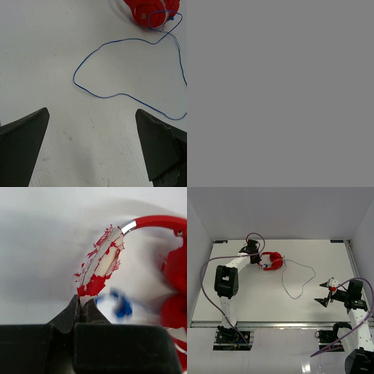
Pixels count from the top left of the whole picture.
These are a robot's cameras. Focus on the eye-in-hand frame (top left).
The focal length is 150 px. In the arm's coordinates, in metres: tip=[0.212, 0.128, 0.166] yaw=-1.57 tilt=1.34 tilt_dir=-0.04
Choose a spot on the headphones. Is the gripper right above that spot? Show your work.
Headphones: pixel (151, 9)
Spot straight below the gripper: (78, 139)
Error right in the image ~ 0.155 m
Error up in the image ~ 0.313 m
Image right, in the arm's axes = (cos(yaw), sin(yaw)) = (cos(-1.57), sin(-1.57)) = (0.001, -1.000)
Image up, in the arm's axes = (-sin(yaw), cos(yaw)) = (1.000, 0.001)
Move = error right * image right + error up * image up = 0.155 * (0.001, -1.000) + 0.313 * (1.000, 0.001) = (0.313, -0.155) m
Goal = tip + move = (0.212, 0.128) + (0.313, -0.155) = (0.525, -0.027) m
Distance to move = sqrt(0.313**2 + (-0.155)**2) = 0.349 m
Lined up (within 0.02 m)? 0.349 >= 0.02, so no
